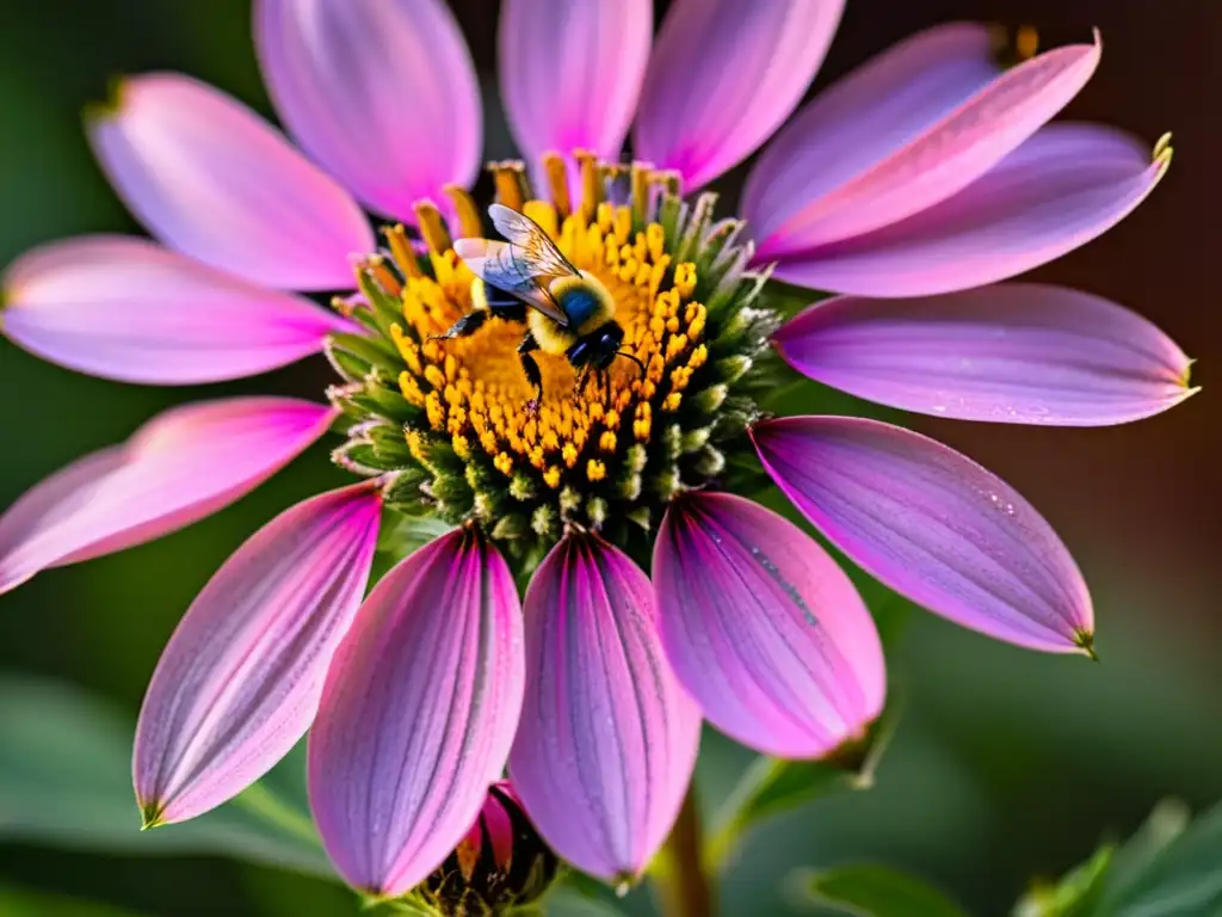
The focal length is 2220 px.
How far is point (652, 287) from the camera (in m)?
0.168
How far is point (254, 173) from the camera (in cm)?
18.3
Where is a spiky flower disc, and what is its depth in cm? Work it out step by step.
Location: (571, 429)
Edges: (337, 451), (761, 287)
Apparent span = sqrt((761 - 337)**2 + (451 - 287)**2) = 455 px
Actual span ~ 3.4 cm
Depth = focal length * actual span / apparent span = 2220 * 3.4 / 455 = 16.6 cm
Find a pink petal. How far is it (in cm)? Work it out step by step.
Location: (993, 354)
Edges: (772, 339), (1186, 368)
Apparent span = sqrt((1186 - 772)**2 + (368 - 339)**2) = 415 px
Actual span ~ 2.9 cm
Depth = focal length * actual span / apparent span = 2220 * 2.9 / 415 = 15.5 cm
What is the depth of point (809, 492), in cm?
15.2
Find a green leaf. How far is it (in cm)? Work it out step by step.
Location: (796, 785)
Edges: (705, 851), (899, 719)
Apparent span = sqrt((899 - 705)**2 + (851 - 719)**2) = 235 px
Actual span ~ 1.8 cm
Depth = focal length * actual span / apparent span = 2220 * 1.8 / 235 = 17.0 cm
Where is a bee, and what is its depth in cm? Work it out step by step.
Location: (539, 300)
Edges: (477, 239), (642, 373)
Apparent span = sqrt((642 - 477)**2 + (373 - 239)**2) = 213 px
Actual span ~ 1.5 cm
Depth = focal length * actual span / apparent span = 2220 * 1.5 / 213 = 15.6 cm
